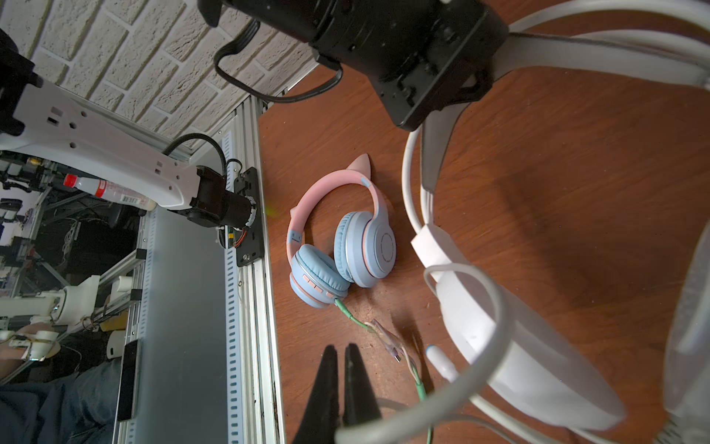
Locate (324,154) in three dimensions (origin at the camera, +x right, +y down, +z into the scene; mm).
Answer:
(-29, -107, 459)

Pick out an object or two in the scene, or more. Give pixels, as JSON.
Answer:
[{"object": "pale cable", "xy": [497, 307]}]

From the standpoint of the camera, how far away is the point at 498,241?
27.9 centimetres

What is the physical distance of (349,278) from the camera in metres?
0.30

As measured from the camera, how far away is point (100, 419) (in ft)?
2.32

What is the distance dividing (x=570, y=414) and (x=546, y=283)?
173mm

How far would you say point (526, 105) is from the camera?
11.61 inches

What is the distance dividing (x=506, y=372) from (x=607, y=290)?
0.19 metres

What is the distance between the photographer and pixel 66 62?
50.3 cm

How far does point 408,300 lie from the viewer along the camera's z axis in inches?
12.46

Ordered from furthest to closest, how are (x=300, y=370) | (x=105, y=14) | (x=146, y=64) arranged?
(x=146, y=64)
(x=105, y=14)
(x=300, y=370)

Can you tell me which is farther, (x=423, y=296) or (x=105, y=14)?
(x=105, y=14)

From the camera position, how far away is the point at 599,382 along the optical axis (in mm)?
119

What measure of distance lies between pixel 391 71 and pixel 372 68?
0.043 feet

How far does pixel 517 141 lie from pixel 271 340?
0.45 m

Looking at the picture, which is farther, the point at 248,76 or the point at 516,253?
the point at 248,76

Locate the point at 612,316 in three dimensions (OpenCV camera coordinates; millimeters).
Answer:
(240, 83, 219)

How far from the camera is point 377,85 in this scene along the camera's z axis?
0.17m
